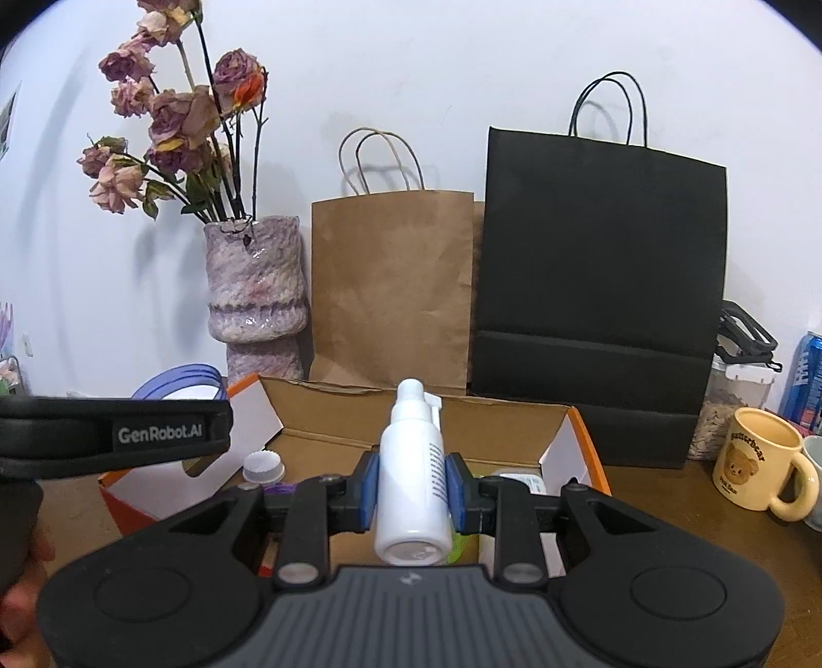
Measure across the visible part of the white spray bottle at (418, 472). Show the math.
True size ~ 2.3 cm
Opposite edges: (379, 470), (445, 474)
Apparent size = sqrt((445 - 379)**2 + (474 - 470)**2) = 66 px
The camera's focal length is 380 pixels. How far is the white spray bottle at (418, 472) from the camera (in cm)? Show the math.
Depth = focal length * true size / apparent size = 380 * 2.3 / 66 = 13.2 cm
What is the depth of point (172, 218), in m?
0.53
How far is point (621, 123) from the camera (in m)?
0.34
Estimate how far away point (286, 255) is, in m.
0.42
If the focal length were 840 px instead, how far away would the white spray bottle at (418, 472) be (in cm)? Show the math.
Depth = focal length * true size / apparent size = 840 * 2.3 / 66 = 29.3 cm
